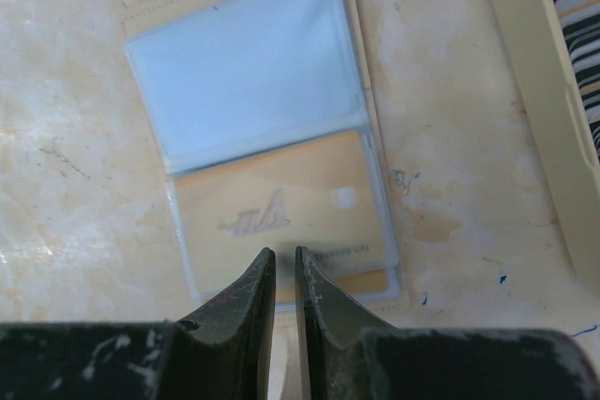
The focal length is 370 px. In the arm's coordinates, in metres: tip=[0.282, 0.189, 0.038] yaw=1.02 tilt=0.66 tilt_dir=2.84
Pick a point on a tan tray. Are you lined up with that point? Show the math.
Tan tray: at (529, 23)
Spot straight below the gripper: (288, 250)
Offset right in the picture ≈ 0.076 m
Offset up in the picture ≈ 0.083 m
Picture right, in the arm's axes = (cos(yaw), sin(yaw)) = (cos(1.02), sin(1.02)) = (0.523, 0.852)
Picture up, in the arm's axes = (-sin(yaw), cos(yaw)) = (-0.852, 0.523)
Move = offset right × picture right + offset up × picture up = 0.076 × (0.523, 0.852) + 0.083 × (-0.852, 0.523) = (-0.031, 0.108) m
New position = tip + move = (0.282, 0.189) + (-0.031, 0.108) = (0.251, 0.297) m
Distance to move = √((-0.031)² + 0.108²) = 0.112 m
Lined up (within 0.02 m)? 0.112 ≥ 0.02, so no
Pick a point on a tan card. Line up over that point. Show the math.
Tan card: at (285, 198)
Spot straight below the gripper: (288, 250)
Offset right in the picture ≈ -0.002 m
Offset up in the picture ≈ 0.022 m
Picture right, in the arm's axes = (cos(yaw), sin(yaw)) = (cos(1.02), sin(1.02)) = (0.523, 0.852)
Picture up, in the arm's axes = (-sin(yaw), cos(yaw)) = (-0.852, 0.523)
Move = offset right × picture right + offset up × picture up = -0.002 × (0.523, 0.852) + 0.022 × (-0.852, 0.523) = (-0.020, 0.010) m
New position = tip + move = (0.282, 0.189) + (-0.020, 0.010) = (0.262, 0.199) m
Distance to move = √((-0.020)² + 0.010²) = 0.022 m
Lined up before moving (within 0.02 m)? 0.022 ≥ 0.02, so no
